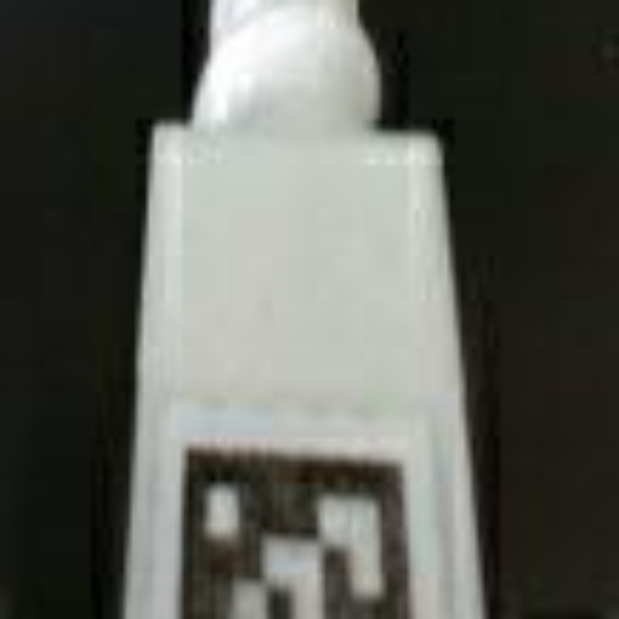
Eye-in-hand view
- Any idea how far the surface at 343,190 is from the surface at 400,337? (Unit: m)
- 0.012 m
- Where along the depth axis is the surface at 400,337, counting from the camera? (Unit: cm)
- 8.6 cm
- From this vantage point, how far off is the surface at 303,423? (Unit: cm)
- 8.2 cm
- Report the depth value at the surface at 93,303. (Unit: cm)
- 12.4 cm
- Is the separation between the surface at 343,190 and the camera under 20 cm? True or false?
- true
